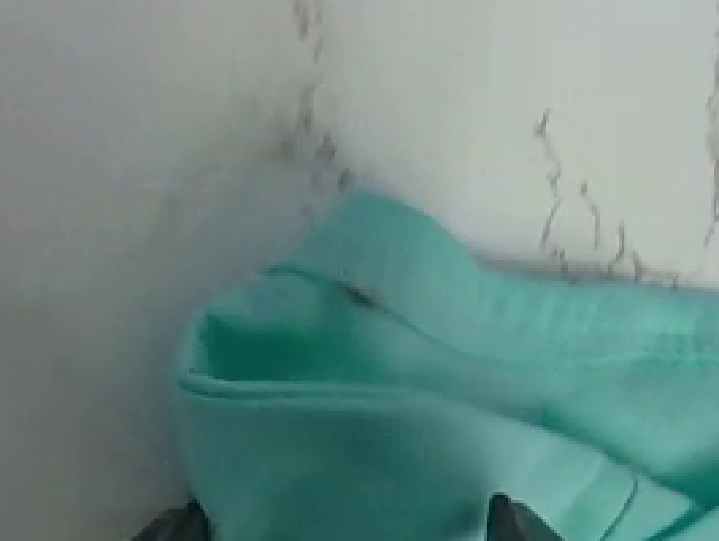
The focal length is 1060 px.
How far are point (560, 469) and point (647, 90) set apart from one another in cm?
7.1

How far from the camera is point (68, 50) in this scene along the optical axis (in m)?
0.131

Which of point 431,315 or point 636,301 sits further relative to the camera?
point 636,301

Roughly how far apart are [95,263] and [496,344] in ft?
0.226

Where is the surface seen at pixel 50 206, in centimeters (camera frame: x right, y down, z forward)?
(-3.8, -0.8, 13.2)

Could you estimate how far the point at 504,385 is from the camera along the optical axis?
176 mm

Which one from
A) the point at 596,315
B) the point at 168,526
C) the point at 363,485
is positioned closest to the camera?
the point at 168,526

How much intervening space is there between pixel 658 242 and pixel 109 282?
11.3cm

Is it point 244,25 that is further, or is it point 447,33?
point 447,33

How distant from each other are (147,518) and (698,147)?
0.128 metres

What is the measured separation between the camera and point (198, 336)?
14.3 cm

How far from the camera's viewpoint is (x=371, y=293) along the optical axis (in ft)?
0.520

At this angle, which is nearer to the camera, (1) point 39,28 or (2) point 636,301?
(1) point 39,28

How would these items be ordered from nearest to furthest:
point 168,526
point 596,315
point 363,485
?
1. point 168,526
2. point 363,485
3. point 596,315

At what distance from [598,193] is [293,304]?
69 mm

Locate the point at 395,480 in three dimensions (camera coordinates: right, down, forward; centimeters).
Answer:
(0.5, 3.1, 15.6)

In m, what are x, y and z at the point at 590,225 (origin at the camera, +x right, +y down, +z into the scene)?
(0.042, -0.008, 0.193)

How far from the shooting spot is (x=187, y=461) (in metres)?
0.142

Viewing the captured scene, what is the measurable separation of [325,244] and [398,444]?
0.031m

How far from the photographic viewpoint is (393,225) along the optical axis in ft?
0.524

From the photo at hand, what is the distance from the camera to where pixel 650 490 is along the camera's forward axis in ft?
0.621

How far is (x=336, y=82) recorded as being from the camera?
155 millimetres

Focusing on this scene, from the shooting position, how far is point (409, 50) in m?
0.162
